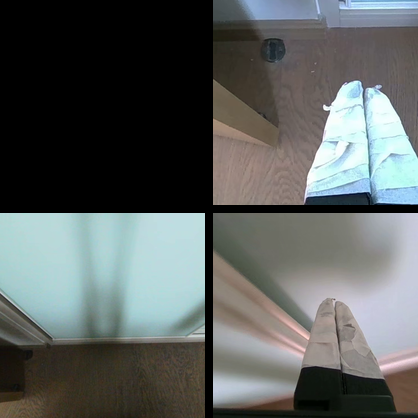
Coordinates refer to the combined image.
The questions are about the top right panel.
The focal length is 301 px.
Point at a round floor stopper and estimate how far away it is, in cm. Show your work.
Position in the image: (272, 50)
Opposite edges: (260, 50), (285, 50)
Apparent size = 285 - 260 = 25 px
True size ≈ 6.4 cm
Distance = focal length × true size / apparent size = 301 × 6.4 / 25 = 77.1 cm
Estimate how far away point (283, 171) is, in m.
0.69
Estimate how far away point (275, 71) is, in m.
0.75
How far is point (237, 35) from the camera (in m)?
0.76
